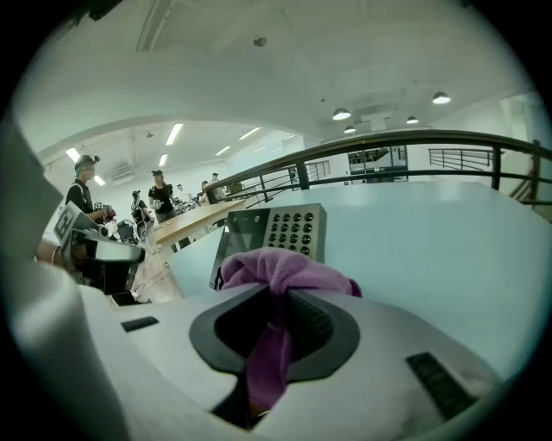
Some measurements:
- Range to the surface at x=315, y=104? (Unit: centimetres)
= 333.9
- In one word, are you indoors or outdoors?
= Indoors
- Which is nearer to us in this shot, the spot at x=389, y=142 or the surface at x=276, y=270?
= surface at x=276, y=270
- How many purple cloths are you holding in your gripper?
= Just one
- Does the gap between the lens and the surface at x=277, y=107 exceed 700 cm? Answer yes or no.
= No.
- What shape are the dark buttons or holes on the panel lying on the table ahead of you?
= They are round.
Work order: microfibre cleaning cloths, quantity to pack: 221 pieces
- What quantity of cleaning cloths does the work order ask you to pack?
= 221 pieces
